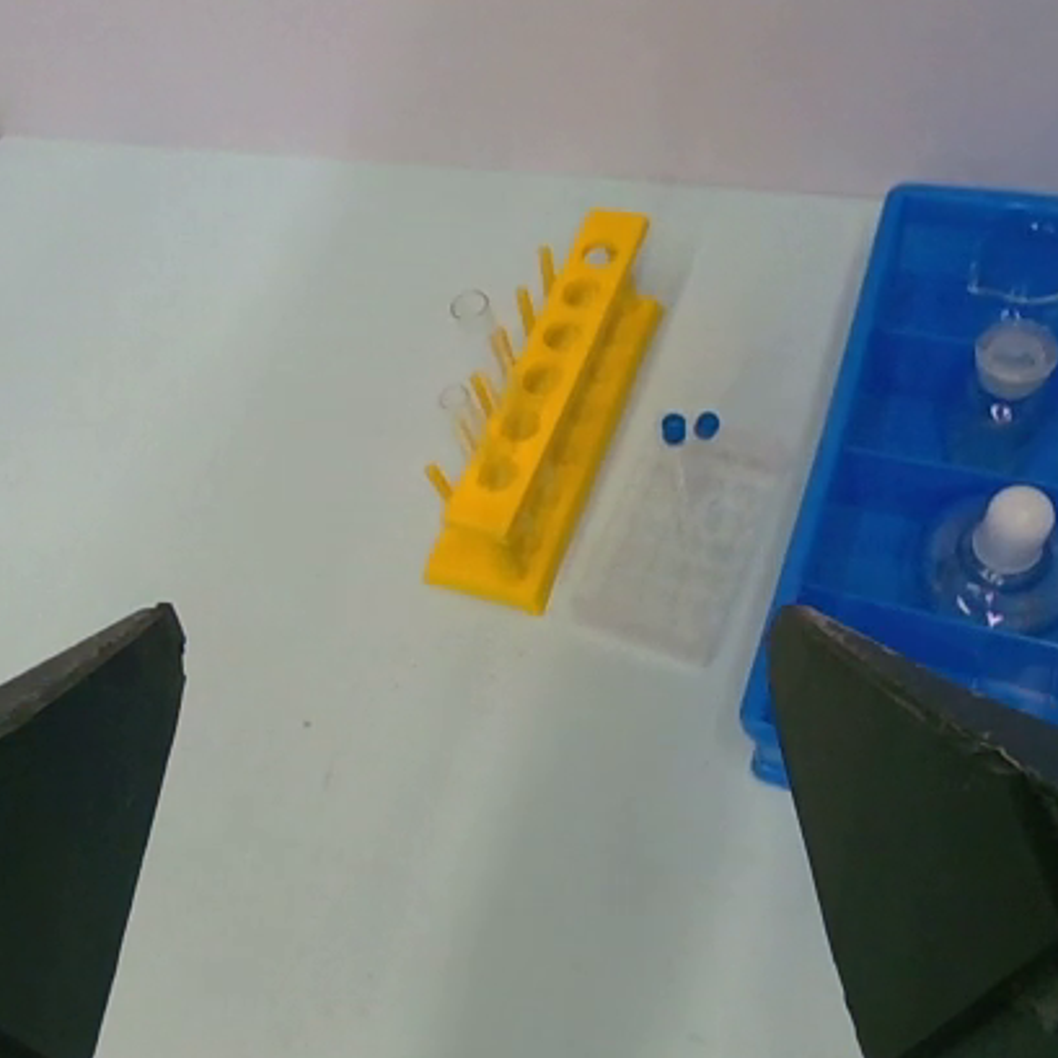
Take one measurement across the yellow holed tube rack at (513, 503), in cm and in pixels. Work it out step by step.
Physical size: about 24.7 cm
Opposite edges: (466, 591), (615, 211)
Apparent size = sqrt((615 - 466)^2 + (591 - 211)^2) = 408 px
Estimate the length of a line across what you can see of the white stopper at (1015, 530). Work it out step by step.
Physical size: about 2.7 cm
Opposite edges: (986, 515), (1043, 544)
Apparent size = sqrt((1043 - 986)^2 + (544 - 515)^2) = 64 px
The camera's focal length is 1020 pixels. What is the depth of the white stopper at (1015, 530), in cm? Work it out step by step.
Depth = focal length * physical size / apparent size = 1020 * 2.7 / 64 = 43.0 cm
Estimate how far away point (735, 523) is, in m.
0.590
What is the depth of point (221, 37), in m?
0.768
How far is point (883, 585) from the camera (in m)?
0.545
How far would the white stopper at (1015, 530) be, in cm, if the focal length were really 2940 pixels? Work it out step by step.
Depth = focal length * physical size / apparent size = 2940 * 2.7 / 64 = 124.0 cm
